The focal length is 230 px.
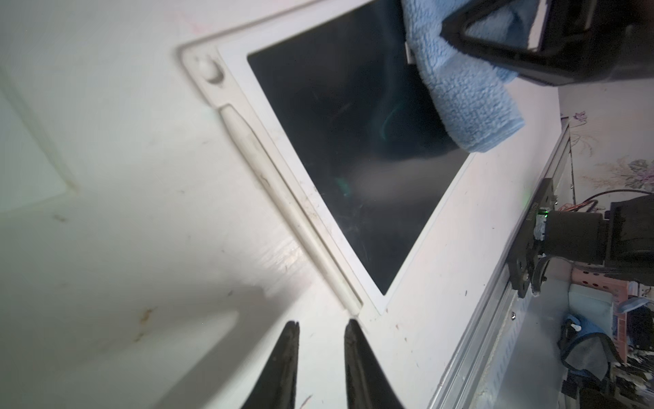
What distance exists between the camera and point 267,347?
0.345 feet

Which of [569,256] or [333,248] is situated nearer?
[333,248]

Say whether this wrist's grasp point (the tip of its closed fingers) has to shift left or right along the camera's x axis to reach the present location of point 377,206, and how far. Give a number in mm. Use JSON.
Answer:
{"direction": "right", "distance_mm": 34}

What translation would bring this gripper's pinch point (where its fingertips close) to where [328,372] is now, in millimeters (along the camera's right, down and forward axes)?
(3, 38, 31)

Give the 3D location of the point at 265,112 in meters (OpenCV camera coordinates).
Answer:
(-0.025, -0.036, 0.101)

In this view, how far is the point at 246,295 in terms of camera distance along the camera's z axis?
0.324 ft

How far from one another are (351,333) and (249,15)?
0.125 meters

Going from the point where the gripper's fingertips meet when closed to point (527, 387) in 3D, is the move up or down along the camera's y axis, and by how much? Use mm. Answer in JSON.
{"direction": "down", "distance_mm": 221}

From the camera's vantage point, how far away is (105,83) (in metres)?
0.071

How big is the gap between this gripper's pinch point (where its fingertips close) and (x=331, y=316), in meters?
0.032

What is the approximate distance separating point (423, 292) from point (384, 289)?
1.93 inches

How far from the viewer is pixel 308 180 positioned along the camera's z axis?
11.4 centimetres

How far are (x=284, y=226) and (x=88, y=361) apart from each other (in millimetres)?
75

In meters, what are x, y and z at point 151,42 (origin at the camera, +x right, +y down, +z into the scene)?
(-0.058, -0.050, 0.077)

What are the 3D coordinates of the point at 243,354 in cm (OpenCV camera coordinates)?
(-3.4, 6.2, 9.9)

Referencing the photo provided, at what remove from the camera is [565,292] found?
0.517 m

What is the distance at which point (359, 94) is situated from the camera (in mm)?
132

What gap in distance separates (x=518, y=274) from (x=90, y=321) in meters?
0.393

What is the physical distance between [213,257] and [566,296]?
76.4cm

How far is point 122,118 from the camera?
2.88 inches

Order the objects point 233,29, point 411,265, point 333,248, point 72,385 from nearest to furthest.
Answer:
point 72,385
point 233,29
point 333,248
point 411,265

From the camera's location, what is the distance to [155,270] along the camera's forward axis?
0.080m

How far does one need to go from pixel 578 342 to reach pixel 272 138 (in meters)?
0.759

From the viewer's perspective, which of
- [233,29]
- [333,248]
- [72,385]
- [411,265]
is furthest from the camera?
[411,265]

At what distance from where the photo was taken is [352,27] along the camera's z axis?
12.7cm

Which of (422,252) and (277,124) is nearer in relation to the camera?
(277,124)

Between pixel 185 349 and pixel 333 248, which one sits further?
pixel 333 248
